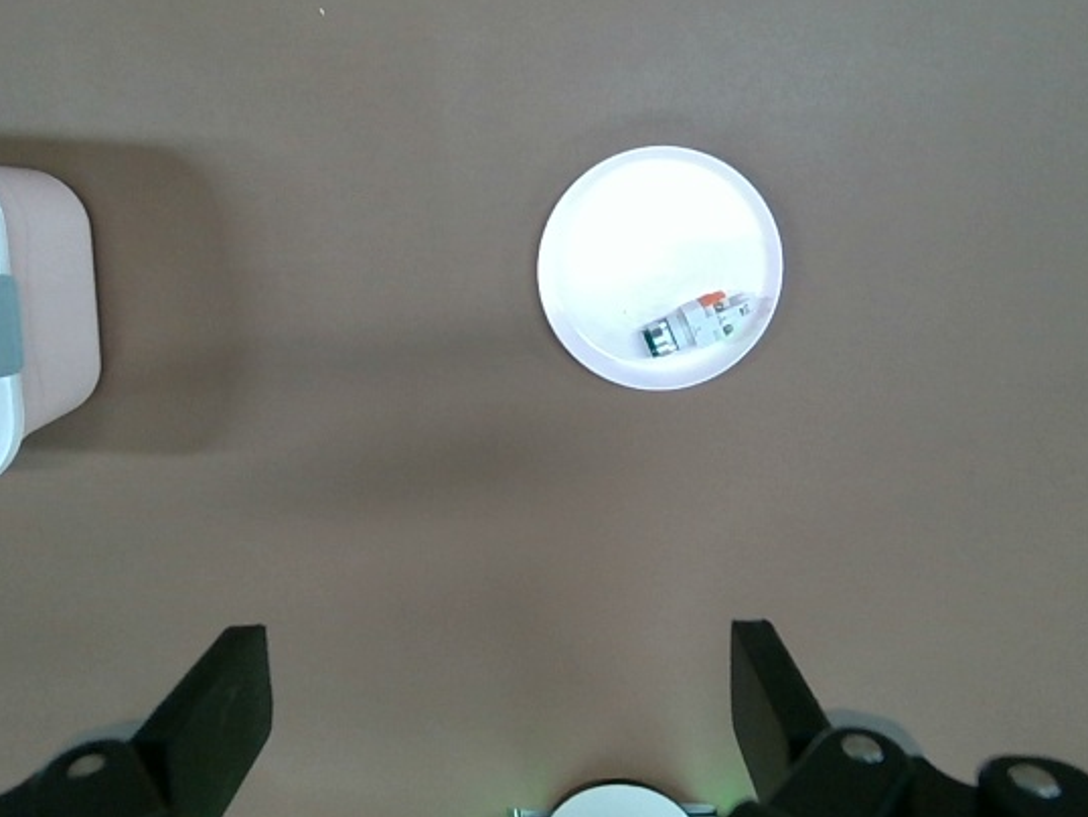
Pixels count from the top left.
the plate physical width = 18.6 centimetres
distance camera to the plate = 60.3 centimetres
